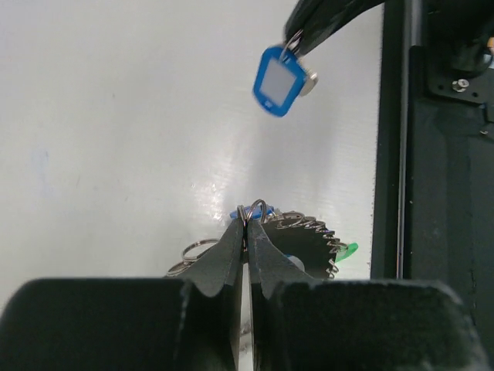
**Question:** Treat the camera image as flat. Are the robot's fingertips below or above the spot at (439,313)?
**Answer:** The robot's fingertips appear above the spot at (439,313) in the camera image.

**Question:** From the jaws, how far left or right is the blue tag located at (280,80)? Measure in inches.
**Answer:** Around 0.6 inches right.

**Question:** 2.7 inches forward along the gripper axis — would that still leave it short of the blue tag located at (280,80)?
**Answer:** nope

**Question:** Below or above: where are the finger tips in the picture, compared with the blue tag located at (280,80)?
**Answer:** The finger tips appear below the blue tag located at (280,80) in the picture.

